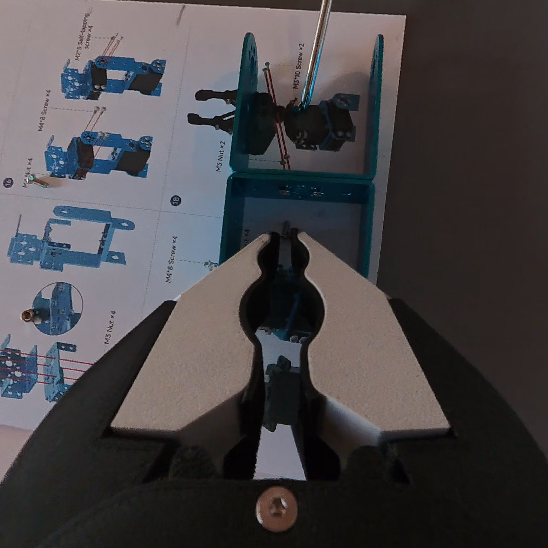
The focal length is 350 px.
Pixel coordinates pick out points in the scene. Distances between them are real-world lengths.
**distance point (456, 60) and point (412, 394)**
15.7 centimeters.

**point (339, 329) further from lens than point (84, 365)
Yes or no?**
No.

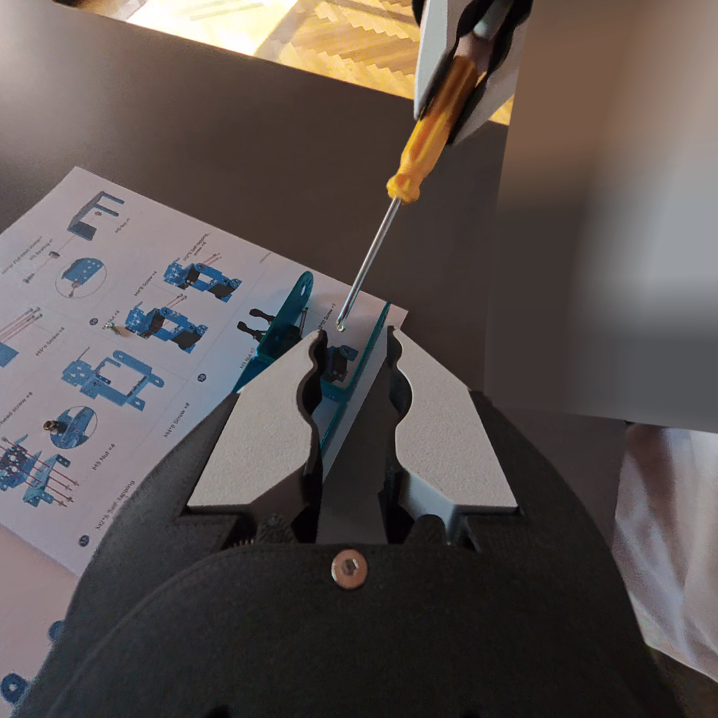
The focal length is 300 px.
**distance point (180, 290) and point (477, 276)**
20.5 centimeters.

**point (353, 529) further from lens than point (470, 400)
Yes or no?**
Yes.

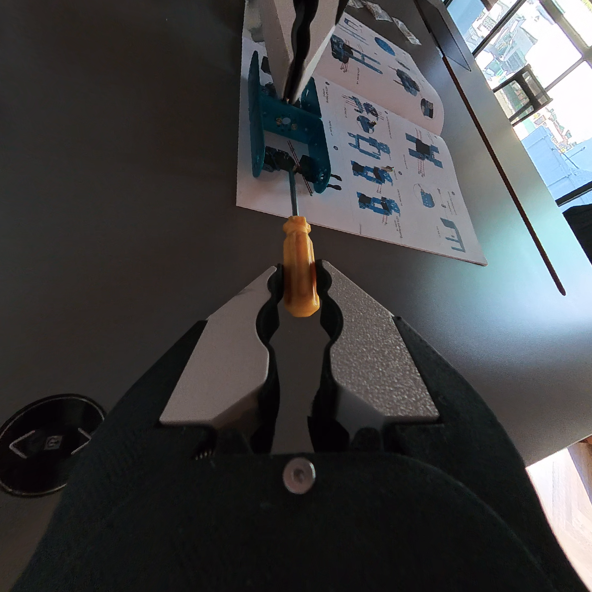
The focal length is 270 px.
**distance point (551, 169) and point (323, 202)**
396.2 centimeters.

**point (568, 84) further from lens than point (271, 16)
Yes or no?**
Yes.

